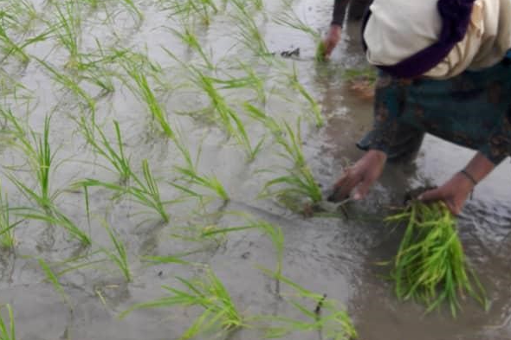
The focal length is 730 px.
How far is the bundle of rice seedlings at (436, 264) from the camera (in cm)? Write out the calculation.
Edges: (434, 204), (434, 307)
Physical span ~ 27.7 cm
Span in pixels = 307 - 204 = 103 px
Depth = focal length * physical span / span in pixels = 730 * 27.7 / 103 = 196.3 cm
